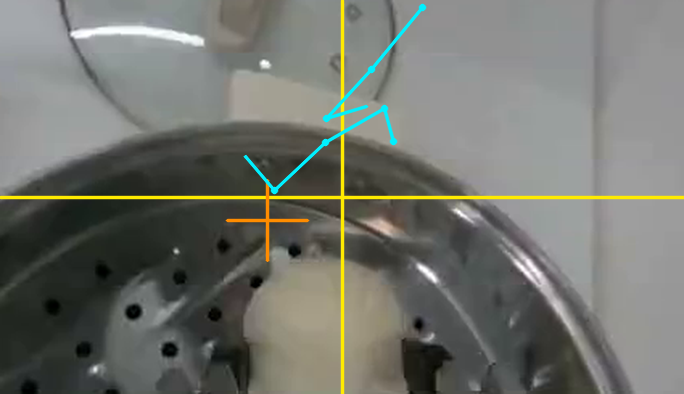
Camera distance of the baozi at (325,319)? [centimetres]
around 19.6 cm
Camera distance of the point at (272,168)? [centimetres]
around 21.3 cm
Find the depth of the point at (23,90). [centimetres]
around 37.5 cm
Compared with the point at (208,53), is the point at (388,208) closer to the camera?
yes
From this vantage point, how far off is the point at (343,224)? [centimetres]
around 25.2 cm
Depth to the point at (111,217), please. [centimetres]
around 21.6 cm
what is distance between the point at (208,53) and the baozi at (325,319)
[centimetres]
around 30.5 cm
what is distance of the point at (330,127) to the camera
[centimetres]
around 21.6 cm
